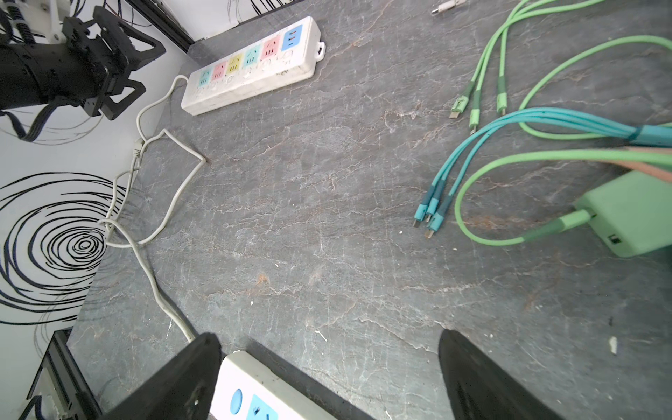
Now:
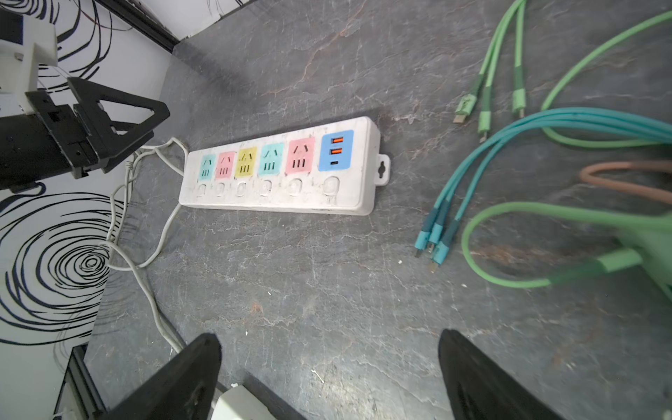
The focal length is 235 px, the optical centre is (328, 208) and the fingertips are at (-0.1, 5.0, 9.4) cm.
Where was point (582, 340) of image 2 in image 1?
[547, 287]
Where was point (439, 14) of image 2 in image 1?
[439, 33]
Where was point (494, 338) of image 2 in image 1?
[479, 290]
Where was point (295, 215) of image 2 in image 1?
[305, 195]
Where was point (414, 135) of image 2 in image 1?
[416, 128]
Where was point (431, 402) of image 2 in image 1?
[424, 348]
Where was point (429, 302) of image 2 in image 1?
[425, 264]
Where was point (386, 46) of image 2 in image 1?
[394, 56]
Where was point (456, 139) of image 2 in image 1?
[451, 132]
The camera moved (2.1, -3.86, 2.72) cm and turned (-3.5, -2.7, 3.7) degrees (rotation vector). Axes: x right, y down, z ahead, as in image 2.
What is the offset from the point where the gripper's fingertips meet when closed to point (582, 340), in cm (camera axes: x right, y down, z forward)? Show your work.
Match in image 1: (547, 287)
Lens distortion: small
With the camera's turn undone = (547, 287) rotated by (3.5, 2.7, -3.7) degrees = (569, 260)
Disparity in y = 260 − 340 = -80 px
Pixels from centre = 260 − 208 = 52 px
Depth = (focal length × move down − pixels from centre × move ahead) ÷ disparity = (235 × (-3.86) − 52 × 2.72) ÷ (-80) = (-907.1 − 141.44) ÷ (-80) = -1048.54 ÷ (-80) = 13.1 cm
Right of the camera ≈ 14.2 cm
Down from the camera ≈ 6.9 cm
From the fingertips = (right, down, depth) − fingertips = (14.2, 6.9, 13.1) − (-0.1, 5.0, 9.4) = (14.3, 1.9, 3.7) cm
Between the fingers? no
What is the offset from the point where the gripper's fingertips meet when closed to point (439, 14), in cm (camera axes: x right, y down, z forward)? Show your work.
Match in image 1: (439, 33)
Lens distortion: small, but non-square pixels can throw off triangulation
Estimated depth ≈ 21.6 cm
Right of the camera ≈ 10.2 cm
Down from the camera ≈ -16.7 cm
From the fingertips = (right, down, depth) − fingertips = (10.2, -16.7, 21.6) − (-0.1, 5.0, 9.4) = (10.3, -21.7, 12.2) cm
Between the fingers? no
